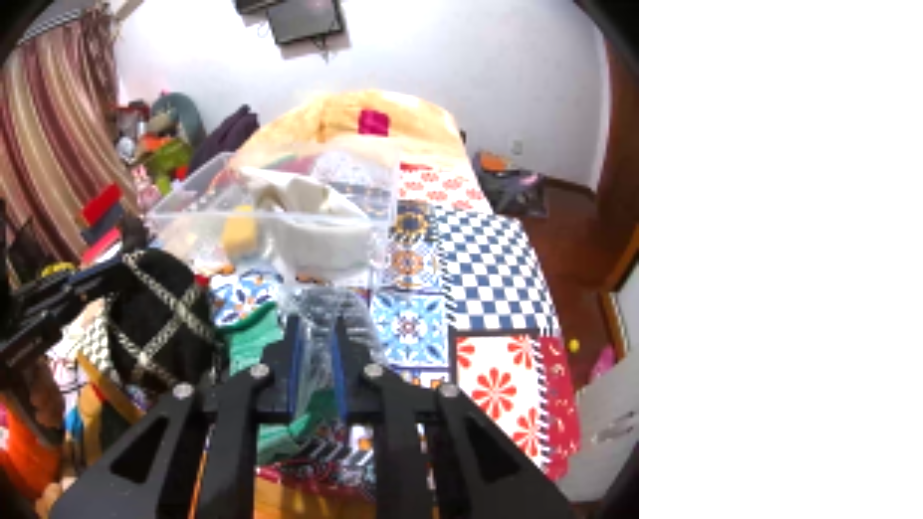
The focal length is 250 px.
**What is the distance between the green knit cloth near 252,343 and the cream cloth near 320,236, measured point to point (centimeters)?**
9.0 cm

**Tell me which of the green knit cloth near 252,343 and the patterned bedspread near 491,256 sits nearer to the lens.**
the green knit cloth

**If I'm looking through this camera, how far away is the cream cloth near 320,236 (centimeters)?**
17.7 cm

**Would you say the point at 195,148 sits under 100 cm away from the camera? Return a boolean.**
false

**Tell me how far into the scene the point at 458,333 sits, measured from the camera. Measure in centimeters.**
16.3 cm

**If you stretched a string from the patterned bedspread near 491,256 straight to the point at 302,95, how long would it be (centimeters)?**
149.6 cm

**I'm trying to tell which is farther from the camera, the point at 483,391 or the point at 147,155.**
the point at 147,155

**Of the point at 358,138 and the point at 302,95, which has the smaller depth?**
the point at 358,138

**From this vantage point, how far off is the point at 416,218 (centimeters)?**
26.4 cm

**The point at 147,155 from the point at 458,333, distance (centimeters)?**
181.2 cm

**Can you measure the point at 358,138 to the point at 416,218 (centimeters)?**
40.0 cm

